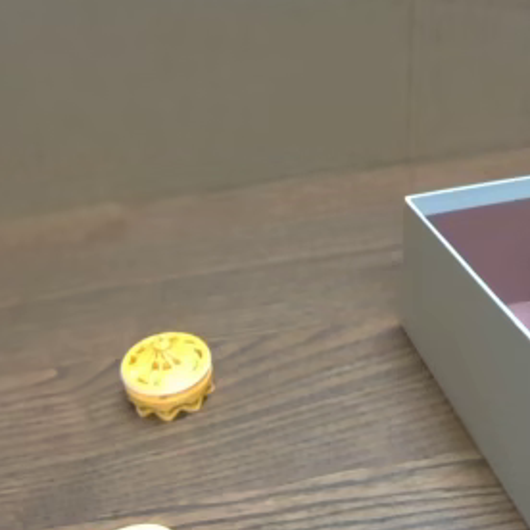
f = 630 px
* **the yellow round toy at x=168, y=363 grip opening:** 49 mm
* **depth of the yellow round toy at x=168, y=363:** 348 mm
